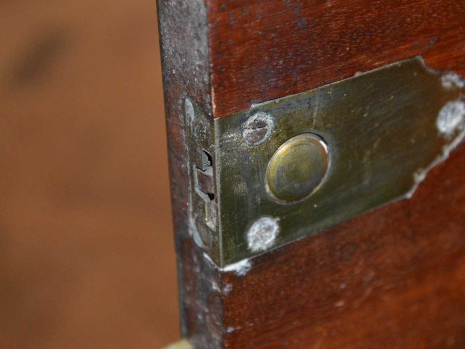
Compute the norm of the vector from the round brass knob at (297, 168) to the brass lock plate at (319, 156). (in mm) about 5 mm
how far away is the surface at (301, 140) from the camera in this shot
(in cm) about 19.8 cm
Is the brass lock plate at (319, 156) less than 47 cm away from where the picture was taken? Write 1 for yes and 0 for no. 1
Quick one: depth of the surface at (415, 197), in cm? about 22.6 cm
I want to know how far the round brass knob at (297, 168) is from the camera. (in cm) about 20.1 cm
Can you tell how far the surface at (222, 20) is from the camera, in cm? about 18.1 cm
